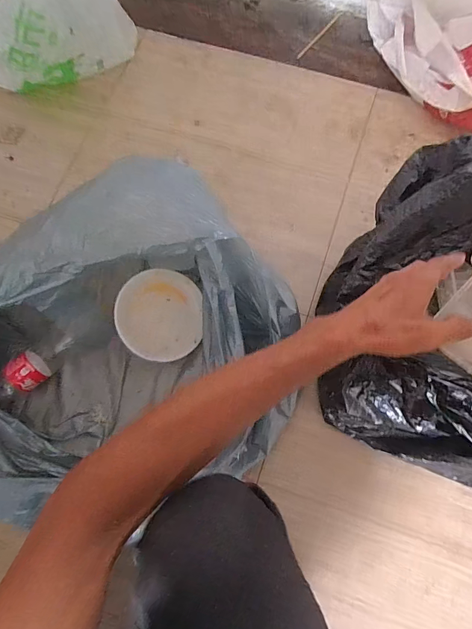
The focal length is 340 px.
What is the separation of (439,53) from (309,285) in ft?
1.94

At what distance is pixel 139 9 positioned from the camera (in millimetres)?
928

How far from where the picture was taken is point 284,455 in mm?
560

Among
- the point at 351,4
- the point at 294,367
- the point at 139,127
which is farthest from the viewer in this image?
the point at 351,4

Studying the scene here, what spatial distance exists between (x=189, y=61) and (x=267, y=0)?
0.26 metres

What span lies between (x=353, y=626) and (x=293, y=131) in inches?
37.19

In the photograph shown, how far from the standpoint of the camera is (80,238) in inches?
18.99

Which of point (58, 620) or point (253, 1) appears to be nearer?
point (58, 620)

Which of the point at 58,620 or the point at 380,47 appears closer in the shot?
the point at 58,620

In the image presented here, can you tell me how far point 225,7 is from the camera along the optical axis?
2.949ft

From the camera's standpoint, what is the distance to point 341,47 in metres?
0.86

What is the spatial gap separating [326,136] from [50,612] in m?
0.88

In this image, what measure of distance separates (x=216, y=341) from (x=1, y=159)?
64.9 centimetres

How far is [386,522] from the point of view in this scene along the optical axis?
551 mm

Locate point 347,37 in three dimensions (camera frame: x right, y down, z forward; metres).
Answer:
(0.270, -0.666, 0.867)

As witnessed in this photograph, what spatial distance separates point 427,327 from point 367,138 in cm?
65.7

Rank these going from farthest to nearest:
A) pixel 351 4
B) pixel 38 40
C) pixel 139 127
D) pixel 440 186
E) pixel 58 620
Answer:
pixel 351 4 → pixel 139 127 → pixel 38 40 → pixel 440 186 → pixel 58 620

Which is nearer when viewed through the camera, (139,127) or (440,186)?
(440,186)

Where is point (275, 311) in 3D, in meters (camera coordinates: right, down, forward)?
(0.066, -0.003, 0.574)

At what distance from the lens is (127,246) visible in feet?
1.64

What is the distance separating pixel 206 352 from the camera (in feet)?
1.95

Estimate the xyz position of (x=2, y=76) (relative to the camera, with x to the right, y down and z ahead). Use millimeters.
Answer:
(-482, -490, 740)

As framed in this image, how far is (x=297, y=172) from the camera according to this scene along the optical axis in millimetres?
771
